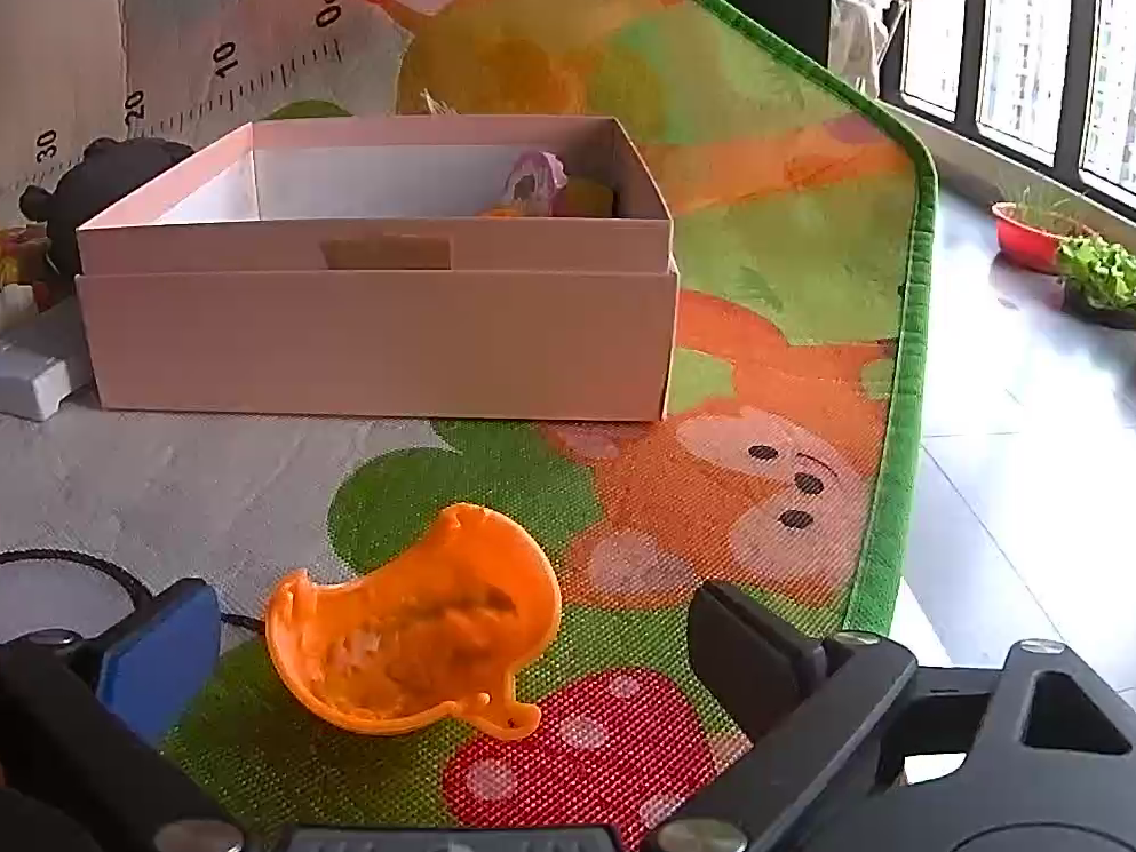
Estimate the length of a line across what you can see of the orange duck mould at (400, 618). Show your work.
Actual span: about 5.5 cm
Endpoints: (265, 613), (559, 625)
Span in pixels = sqrt((559 - 265)^2 + (625 - 613)^2) = 294 px
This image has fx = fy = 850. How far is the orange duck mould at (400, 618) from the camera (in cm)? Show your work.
Distance from the camera = focal length * actual span / span in pixels = 850 * 5.5 / 294 = 15.9 cm
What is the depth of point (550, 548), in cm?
22.1
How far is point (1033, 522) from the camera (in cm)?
106.9
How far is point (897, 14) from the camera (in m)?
3.017
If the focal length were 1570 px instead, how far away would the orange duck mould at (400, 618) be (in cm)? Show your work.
Distance from the camera = focal length * actual span / span in pixels = 1570 * 5.5 / 294 = 29.4 cm
